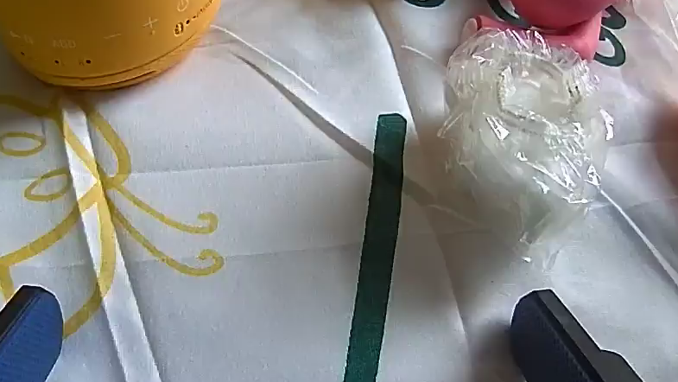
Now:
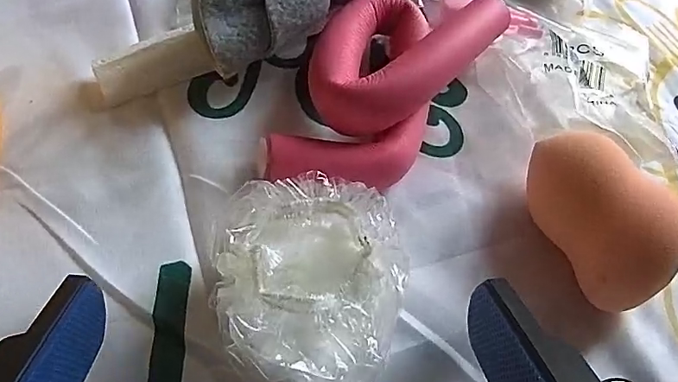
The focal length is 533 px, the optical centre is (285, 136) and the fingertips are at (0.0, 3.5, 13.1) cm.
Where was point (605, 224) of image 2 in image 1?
out of view
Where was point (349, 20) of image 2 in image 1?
out of view
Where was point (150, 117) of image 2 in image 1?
out of view
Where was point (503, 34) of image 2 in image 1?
out of view
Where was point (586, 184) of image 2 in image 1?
out of view
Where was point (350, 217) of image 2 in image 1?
[557, 77]
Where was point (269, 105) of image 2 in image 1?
[465, 3]
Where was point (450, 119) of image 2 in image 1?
[614, 38]
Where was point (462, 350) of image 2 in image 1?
[637, 221]
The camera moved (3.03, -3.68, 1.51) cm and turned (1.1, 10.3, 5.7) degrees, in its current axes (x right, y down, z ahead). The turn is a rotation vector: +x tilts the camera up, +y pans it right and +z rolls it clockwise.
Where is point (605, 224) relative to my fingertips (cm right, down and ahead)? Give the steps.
Same point in image 1: out of view, so can't triangulate
Depth by eye ≈ 11.8 cm
Right of the camera ≈ 8.2 cm
Down from the camera ≈ 2.3 cm
From the fingertips = (right, down, depth) - fingertips = (8.2, 2.3, 11.8) - (0.0, 3.5, 13.1) = (8.2, -1.2, -1.3) cm
Between the fingers? no
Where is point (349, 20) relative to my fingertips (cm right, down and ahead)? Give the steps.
Same point in image 1: out of view, so can't triangulate
Depth by eye ≈ 16.1 cm
Right of the camera = (x - centre x) * depth / focal length = (349 - 285) * 16.1 / 533 = 1.9 cm
Down from the camera = (y - centre y) * depth / focal length = (20 - 136) * 16.1 / 533 = -3.5 cm
From the fingertips = (right, down, depth) - fingertips = (1.9, -3.5, 16.1) - (0.0, 3.5, 13.1) = (1.9, -7.0, 3.0) cm
Between the fingers? no
